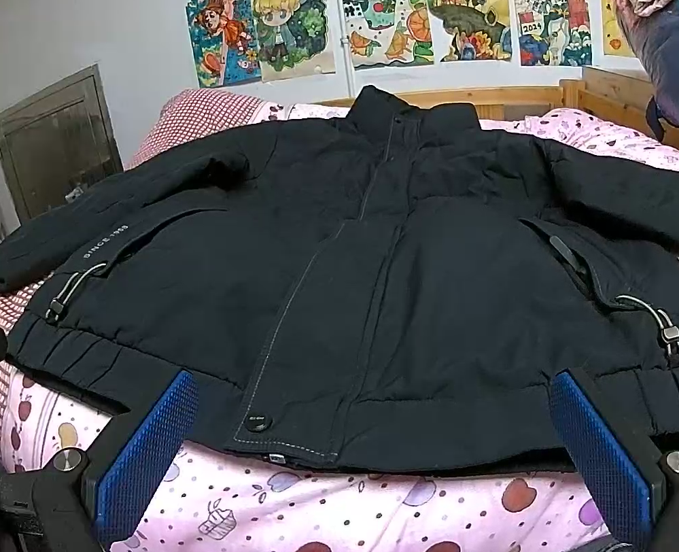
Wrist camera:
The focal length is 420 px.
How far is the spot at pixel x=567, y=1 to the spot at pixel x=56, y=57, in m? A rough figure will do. 2.02
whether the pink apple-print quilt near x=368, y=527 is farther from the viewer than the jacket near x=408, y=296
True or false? false
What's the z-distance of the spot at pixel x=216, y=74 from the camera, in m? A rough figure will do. 1.31
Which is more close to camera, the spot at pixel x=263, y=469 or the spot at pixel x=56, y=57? spot at pixel x=263, y=469
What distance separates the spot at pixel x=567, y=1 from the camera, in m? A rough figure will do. 0.96
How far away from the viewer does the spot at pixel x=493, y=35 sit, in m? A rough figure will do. 1.08
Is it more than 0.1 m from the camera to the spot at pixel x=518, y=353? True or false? true
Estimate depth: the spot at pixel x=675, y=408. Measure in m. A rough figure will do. 0.16
